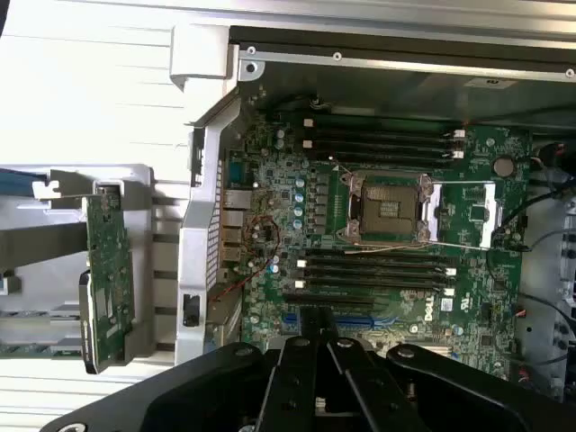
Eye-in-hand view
Which is closer to where the photo was taken from, point (190, 84) or point (384, 327)? Reply in plain English.
Between point (190, 84) and point (384, 327), the lens is nearest to point (190, 84).
How far does point (152, 202) lie from the point of view of this shot? Reply in plain English.
The camera sees point (152, 202) at a depth of 37.5 cm.
Tell me how far into the scene point (357, 302) sits, measured from the camera. Reply in plain English.
The z-distance from the camera to point (357, 302) is 36.2 cm.
What's the range from the camera to point (125, 333)? Reply in plain English.
From the lens, point (125, 333) is about 34.7 cm away.
Please report the distance between the lens and point (25, 315). Reply in plain English.
The distance between the camera and point (25, 315) comes out to 36.0 cm.
